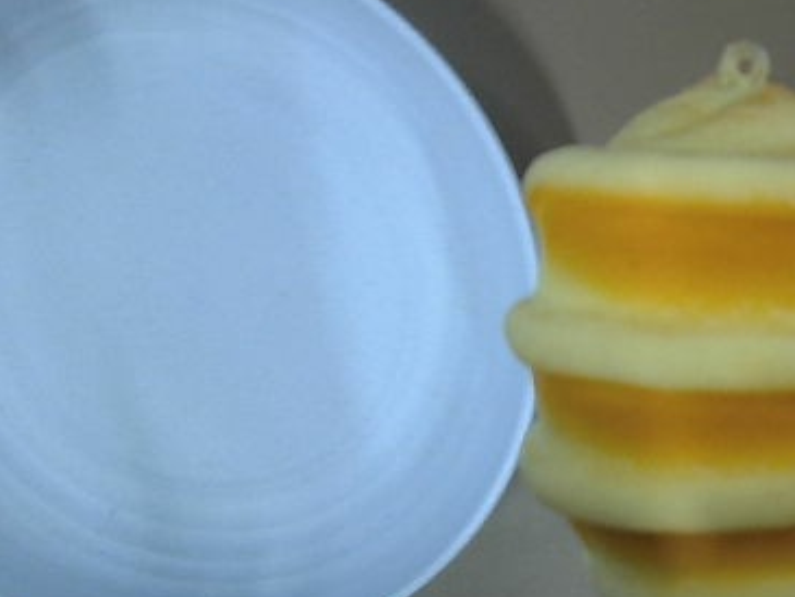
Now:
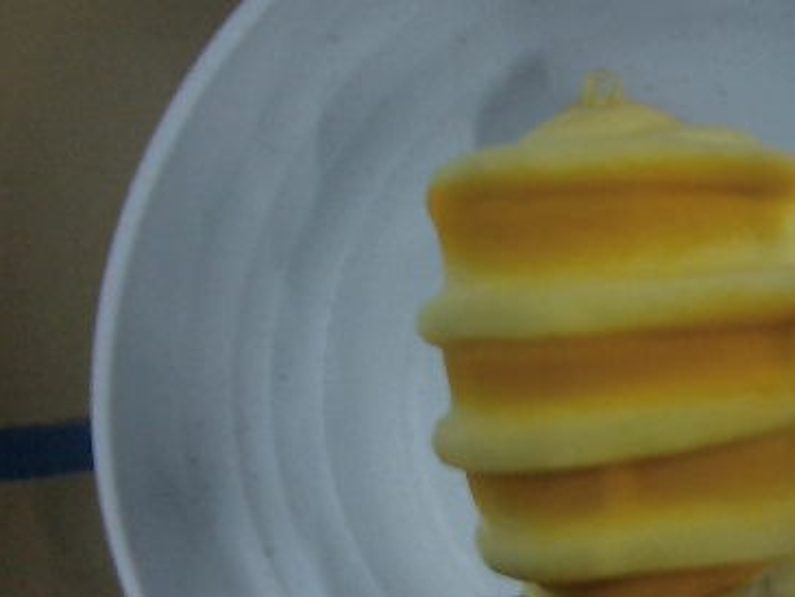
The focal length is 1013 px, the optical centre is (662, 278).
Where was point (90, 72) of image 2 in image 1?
out of view
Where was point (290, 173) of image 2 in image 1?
out of view
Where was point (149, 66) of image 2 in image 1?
out of view
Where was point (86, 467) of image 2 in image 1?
out of view
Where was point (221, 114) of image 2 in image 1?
out of view
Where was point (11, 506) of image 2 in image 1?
out of view
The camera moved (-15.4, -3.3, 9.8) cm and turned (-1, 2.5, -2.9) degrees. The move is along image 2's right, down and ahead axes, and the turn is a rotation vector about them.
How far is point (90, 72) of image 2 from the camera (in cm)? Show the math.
Same point in image 1: out of view, so can't triangulate
Depth by eye ~ 16.8 cm
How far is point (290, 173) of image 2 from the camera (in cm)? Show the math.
Same point in image 1: out of view, so can't triangulate
Depth by eye ~ 16.1 cm
